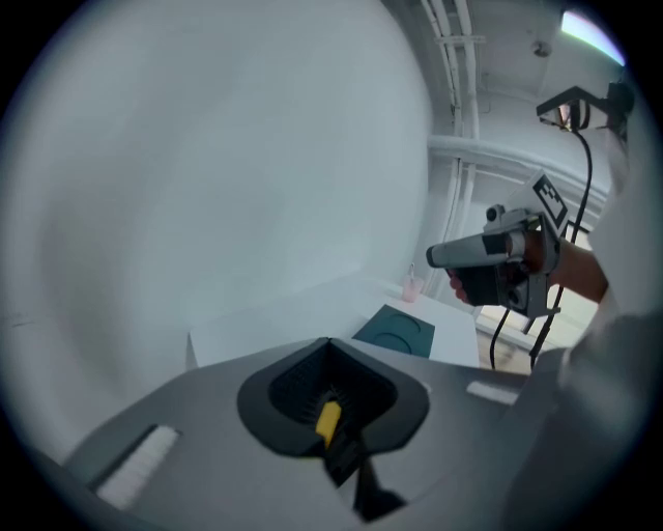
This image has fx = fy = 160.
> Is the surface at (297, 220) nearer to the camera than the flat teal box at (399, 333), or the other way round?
the flat teal box at (399, 333)
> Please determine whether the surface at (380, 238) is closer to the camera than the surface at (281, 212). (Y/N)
N
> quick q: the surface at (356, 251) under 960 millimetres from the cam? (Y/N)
Y
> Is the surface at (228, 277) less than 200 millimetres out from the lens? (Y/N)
N
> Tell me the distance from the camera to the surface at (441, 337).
approximately 372 millimetres
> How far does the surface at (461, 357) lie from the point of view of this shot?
approximately 298 millimetres
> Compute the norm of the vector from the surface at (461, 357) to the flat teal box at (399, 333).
approximately 204 millimetres
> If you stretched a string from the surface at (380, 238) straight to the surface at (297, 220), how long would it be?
approximately 527 millimetres
